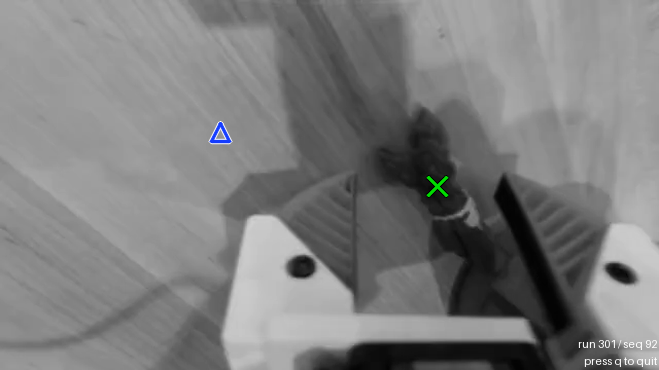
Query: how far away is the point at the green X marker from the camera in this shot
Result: 17.3 cm.
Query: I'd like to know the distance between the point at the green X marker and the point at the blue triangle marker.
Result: 9.9 cm.
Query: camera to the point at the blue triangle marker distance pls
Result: 15.5 cm.
